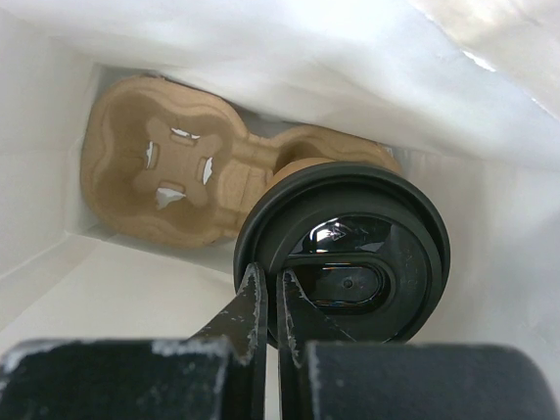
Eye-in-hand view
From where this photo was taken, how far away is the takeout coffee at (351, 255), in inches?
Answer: 5.6
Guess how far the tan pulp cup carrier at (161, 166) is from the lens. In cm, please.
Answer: 29.6
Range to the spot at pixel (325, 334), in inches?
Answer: 3.2
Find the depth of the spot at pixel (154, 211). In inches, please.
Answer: 10.6
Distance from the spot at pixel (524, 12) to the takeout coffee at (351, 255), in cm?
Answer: 8.9
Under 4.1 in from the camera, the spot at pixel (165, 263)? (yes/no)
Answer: No.
